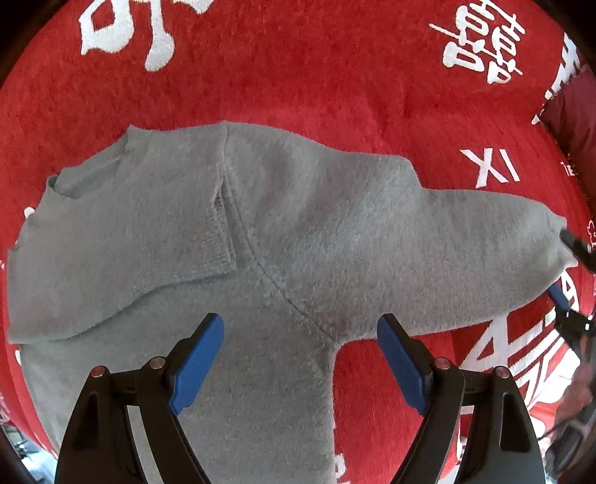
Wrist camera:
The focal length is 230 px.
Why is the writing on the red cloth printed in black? It's white, not black.
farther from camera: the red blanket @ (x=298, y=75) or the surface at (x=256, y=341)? the red blanket @ (x=298, y=75)
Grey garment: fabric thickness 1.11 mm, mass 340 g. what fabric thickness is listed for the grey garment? The grey garment's fabric thickness is listed as 1.11 mm.
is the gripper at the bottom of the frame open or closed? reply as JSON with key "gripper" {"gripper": "open"}
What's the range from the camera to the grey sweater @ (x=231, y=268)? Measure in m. 0.151 m
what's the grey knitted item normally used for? Wearing to keep warm.
